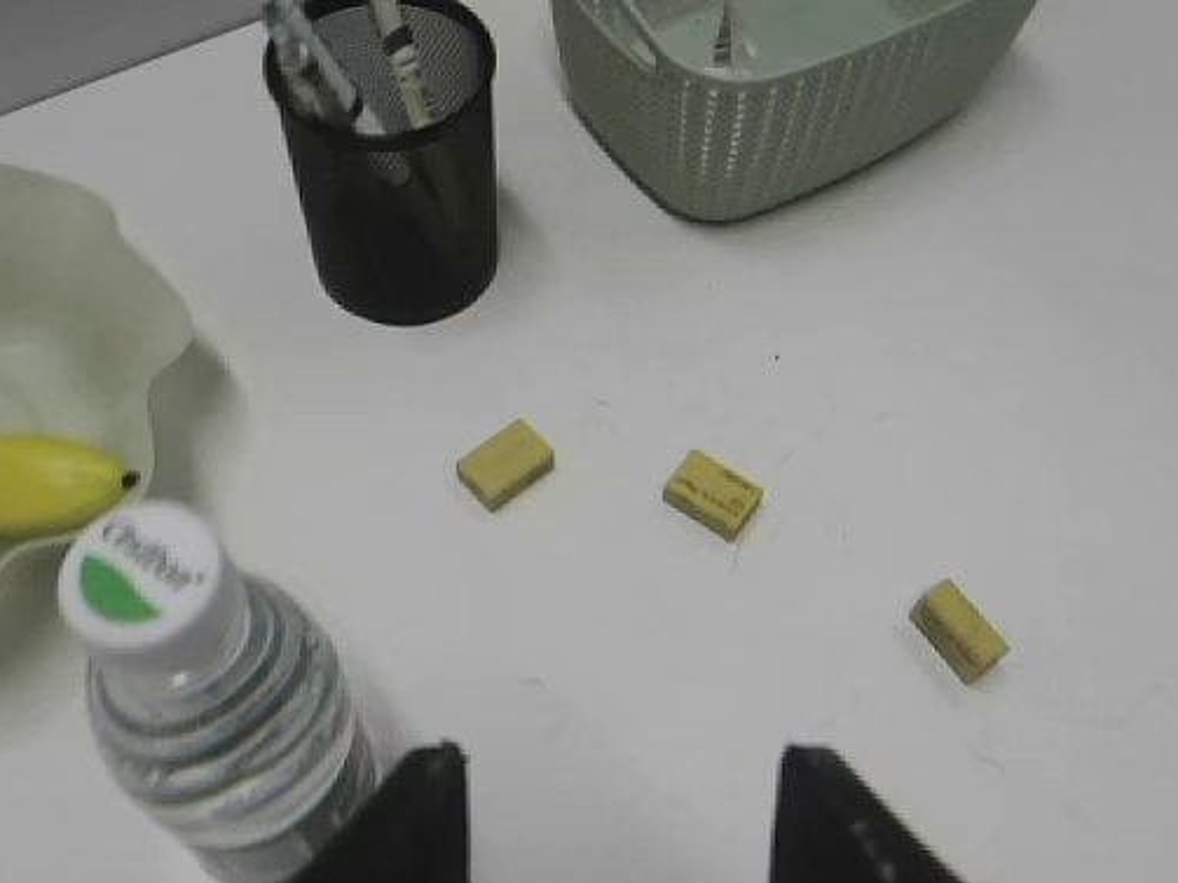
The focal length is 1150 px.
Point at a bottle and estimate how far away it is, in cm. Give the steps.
Position in the image: (218, 715)
Endpoints: (116, 777), (293, 600)
Span in pixels = √((293 − 116)² + (777 − 600)²) = 250 px
True span ≈ 5.4 cm
Distance = focal length × true span / span in pixels = 1150 × 5.4 / 250 = 24.8 cm
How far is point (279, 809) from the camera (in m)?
0.282
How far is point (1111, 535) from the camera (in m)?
0.438
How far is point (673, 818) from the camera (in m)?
0.376
